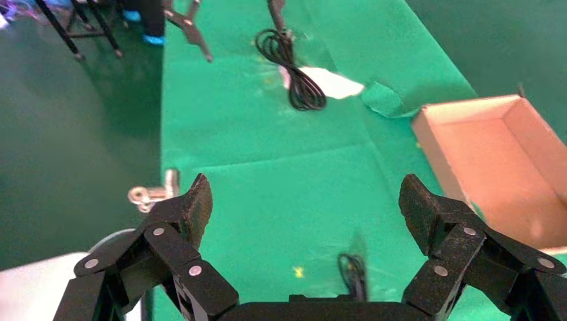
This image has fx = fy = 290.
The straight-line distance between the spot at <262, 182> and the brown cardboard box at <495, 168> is 36.8 cm.
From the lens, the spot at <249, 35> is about 62.2 cm away.
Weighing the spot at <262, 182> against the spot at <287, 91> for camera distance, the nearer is the spot at <262, 182>.
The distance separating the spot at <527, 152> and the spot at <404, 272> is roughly 31.2 cm.
